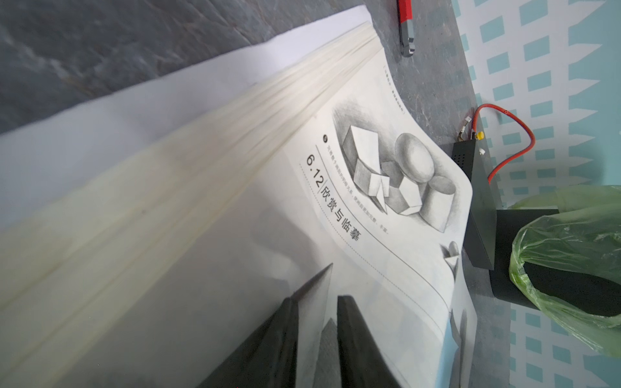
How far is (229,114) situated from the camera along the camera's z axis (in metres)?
0.087

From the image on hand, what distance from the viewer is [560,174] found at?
508mm

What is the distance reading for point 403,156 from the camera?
17.7cm

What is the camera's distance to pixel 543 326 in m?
0.596

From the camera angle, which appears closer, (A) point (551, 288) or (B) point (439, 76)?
(B) point (439, 76)

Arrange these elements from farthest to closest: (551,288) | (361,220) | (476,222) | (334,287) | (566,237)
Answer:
1. (551,288)
2. (566,237)
3. (476,222)
4. (361,220)
5. (334,287)

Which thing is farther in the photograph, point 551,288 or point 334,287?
point 551,288

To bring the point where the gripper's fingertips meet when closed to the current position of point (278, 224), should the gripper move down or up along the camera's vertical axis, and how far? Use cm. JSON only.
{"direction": "up", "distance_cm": 3.5}

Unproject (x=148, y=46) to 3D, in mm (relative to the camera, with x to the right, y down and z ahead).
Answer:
(-55, -45, 73)

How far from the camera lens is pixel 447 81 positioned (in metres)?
0.303

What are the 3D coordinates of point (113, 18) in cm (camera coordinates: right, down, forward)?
(-6.2, -4.9, 6.7)

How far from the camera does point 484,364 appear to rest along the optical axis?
34.8 centimetres

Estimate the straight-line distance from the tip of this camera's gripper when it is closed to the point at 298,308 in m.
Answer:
0.008

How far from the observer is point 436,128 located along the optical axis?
264mm

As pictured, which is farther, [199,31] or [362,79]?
[362,79]

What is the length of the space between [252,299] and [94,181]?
0.063 metres

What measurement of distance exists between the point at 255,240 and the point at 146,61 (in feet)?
0.230

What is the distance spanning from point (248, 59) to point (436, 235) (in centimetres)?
16.5

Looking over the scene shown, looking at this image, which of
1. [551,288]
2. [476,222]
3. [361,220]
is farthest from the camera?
[551,288]

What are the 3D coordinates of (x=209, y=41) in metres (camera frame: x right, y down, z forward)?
(-0.041, -0.055, 0.086)

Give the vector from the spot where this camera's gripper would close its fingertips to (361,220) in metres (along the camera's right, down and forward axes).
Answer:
(0.030, -0.031, 0.042)

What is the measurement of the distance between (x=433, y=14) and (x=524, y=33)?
217 millimetres

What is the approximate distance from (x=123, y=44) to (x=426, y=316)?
19.1 cm

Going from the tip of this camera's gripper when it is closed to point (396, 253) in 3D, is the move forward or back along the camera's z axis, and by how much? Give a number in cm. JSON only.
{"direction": "forward", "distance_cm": 5.3}

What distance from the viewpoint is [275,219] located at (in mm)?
97

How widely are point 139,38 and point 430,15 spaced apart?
0.324 meters

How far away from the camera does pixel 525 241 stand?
0.360 m
